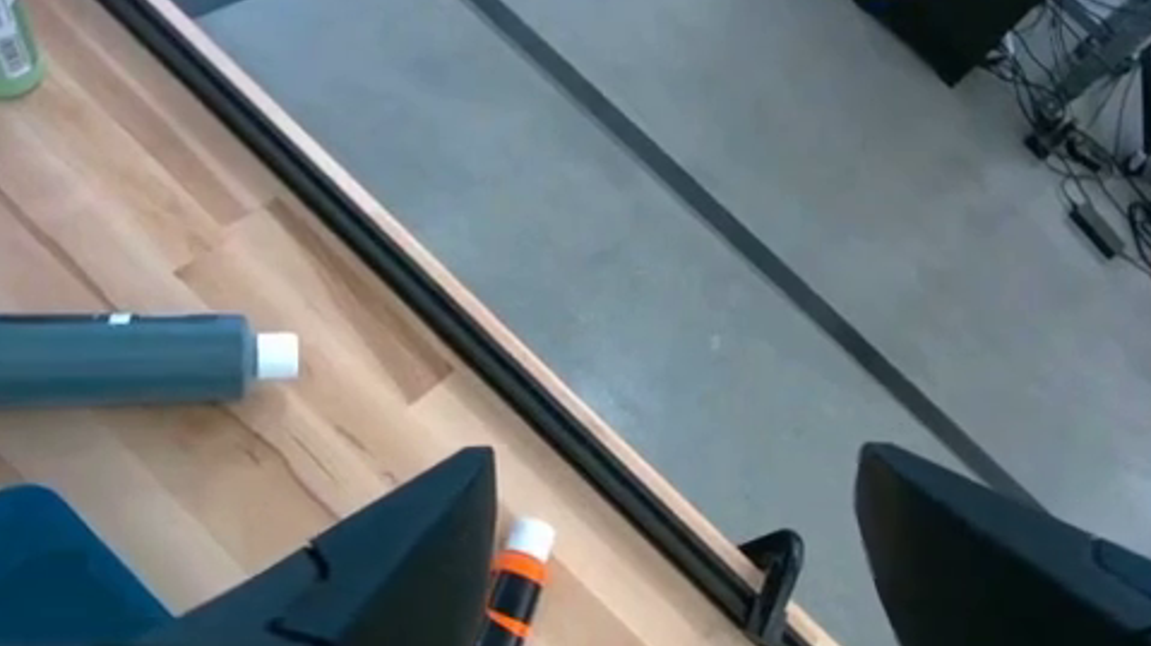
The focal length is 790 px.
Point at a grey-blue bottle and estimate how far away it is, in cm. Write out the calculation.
Location: (109, 359)
Edges: (121, 312), (123, 403)
Apparent size = sqrt((123 - 121)**2 + (403 - 312)**2) = 91 px
Actual size ~ 4.9 cm
Distance from the camera = focal length * actual size / apparent size = 790 * 4.9 / 91 = 42.5 cm
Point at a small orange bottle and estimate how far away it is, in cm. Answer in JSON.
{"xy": [505, 611], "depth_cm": 44.1}
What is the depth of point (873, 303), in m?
1.960
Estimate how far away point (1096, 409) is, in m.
2.093
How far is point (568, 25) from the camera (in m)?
2.013
